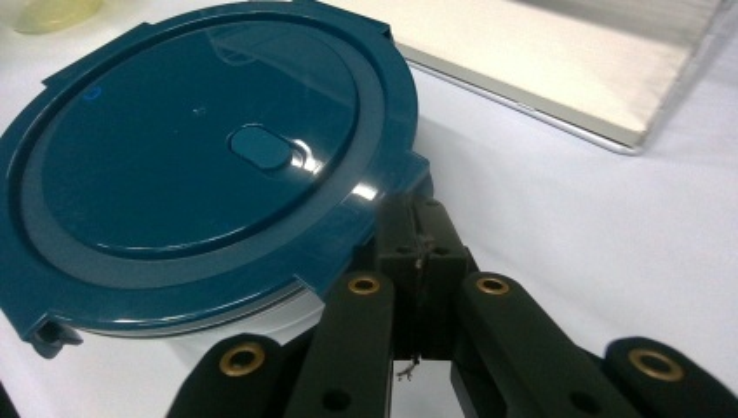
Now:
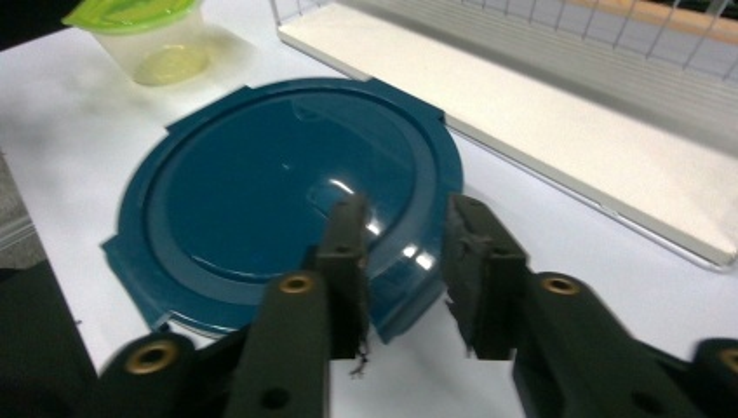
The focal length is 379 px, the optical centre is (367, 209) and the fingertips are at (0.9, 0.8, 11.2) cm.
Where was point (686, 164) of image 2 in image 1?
[599, 50]
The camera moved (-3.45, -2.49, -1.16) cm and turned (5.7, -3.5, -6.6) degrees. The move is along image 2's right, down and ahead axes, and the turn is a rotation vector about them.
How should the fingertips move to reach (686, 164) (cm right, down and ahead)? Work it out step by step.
In image 1: (599, 50)
Lens distortion: small
With the camera's turn undone = (599, 50) rotated by (-5.7, 3.5, 6.6) degrees = (639, 116)
Disparity in y = 116 - 164 = -48 px
Pixels from centre = 116 - 209 = -93 px
Depth = (focal length * move down - pixels from centre * move ahead) / disparity = (379 * (-2.49) - (-93) * (-1.16)) / (-48) = (-943.71 - 107.88) / (-48) = -1051.59 / (-48) = 21.9 cm
Right of the camera ≈ 18.7 cm
Down from the camera ≈ -2.7 cm
Offset = (right, down, depth) - fingertips = (18.7, -2.7, 21.9) - (0.9, 0.8, 11.2) = (17.8, -3.5, 10.7) cm
If I closed now, would that point be between the fingertips? no
